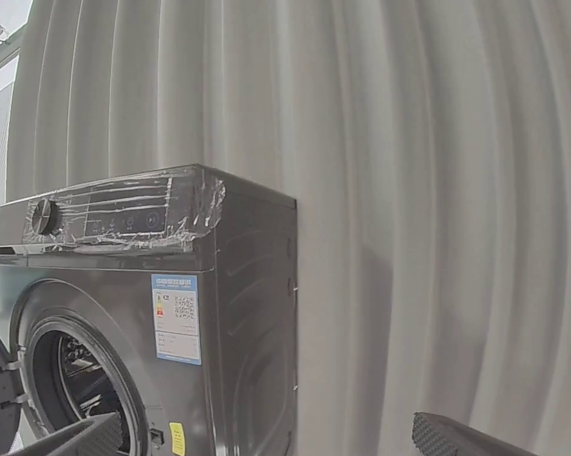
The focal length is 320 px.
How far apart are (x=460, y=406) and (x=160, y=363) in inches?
27.40

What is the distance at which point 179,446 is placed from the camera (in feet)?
1.17

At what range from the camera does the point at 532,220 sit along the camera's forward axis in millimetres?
624

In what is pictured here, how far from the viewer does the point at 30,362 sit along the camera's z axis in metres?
0.48

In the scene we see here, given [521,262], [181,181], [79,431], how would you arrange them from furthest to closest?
[521,262]
[181,181]
[79,431]

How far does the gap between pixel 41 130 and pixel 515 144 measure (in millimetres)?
1496

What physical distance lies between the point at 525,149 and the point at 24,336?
1140 mm

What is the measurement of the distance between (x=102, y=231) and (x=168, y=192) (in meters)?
0.12

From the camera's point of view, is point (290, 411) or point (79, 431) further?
point (290, 411)

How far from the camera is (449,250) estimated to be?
696mm

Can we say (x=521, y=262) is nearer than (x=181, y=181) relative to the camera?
No

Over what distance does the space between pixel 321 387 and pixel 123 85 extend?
3.564 feet

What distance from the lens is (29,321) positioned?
478 mm

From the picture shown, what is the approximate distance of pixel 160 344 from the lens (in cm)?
36.3

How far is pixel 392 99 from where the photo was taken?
663mm

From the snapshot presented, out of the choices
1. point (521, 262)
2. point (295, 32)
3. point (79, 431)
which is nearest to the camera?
point (79, 431)

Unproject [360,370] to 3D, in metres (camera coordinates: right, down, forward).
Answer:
(0.194, 0.358, 0.743)

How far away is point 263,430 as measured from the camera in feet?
1.65

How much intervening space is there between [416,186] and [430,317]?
312mm

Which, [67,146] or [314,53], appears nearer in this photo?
[314,53]

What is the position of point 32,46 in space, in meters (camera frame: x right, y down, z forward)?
(-1.070, -0.821, 1.030)

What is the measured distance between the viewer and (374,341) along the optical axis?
2.339 ft

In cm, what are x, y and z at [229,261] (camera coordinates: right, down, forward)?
(-7.3, 4.4, 40.8)
